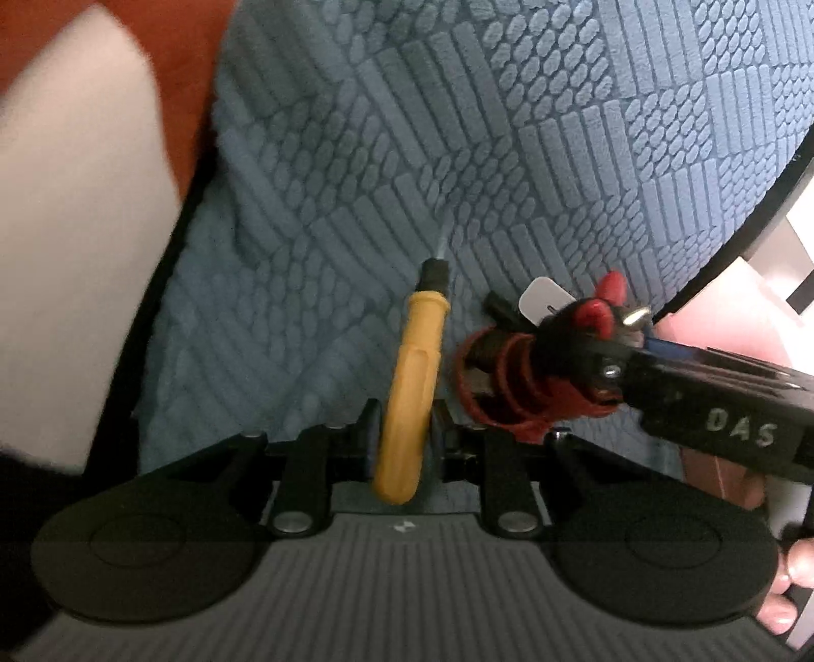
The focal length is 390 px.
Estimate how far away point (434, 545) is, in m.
0.055
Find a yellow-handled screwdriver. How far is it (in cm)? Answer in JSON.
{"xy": [397, 474], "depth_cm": 12.1}
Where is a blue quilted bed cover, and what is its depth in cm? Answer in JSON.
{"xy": [566, 141], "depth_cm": 16.2}
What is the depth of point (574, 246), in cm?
21.4
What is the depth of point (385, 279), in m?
0.195
